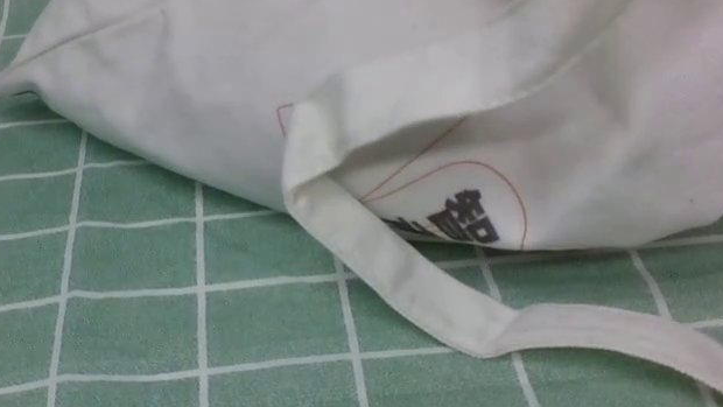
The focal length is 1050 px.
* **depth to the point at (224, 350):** 33cm
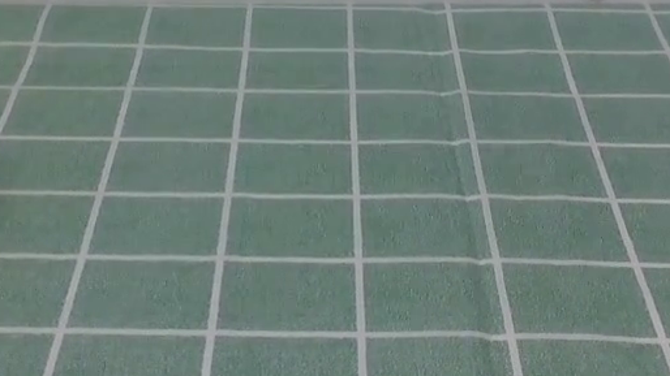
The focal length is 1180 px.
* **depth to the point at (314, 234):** 42cm
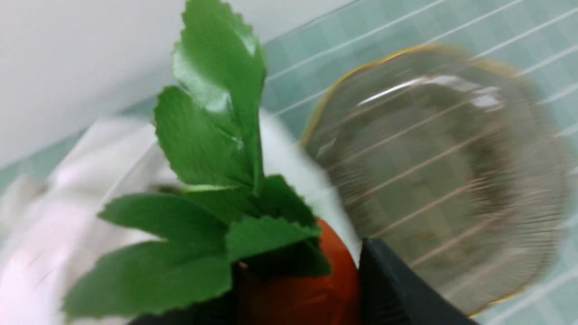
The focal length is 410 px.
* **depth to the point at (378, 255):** 10cm
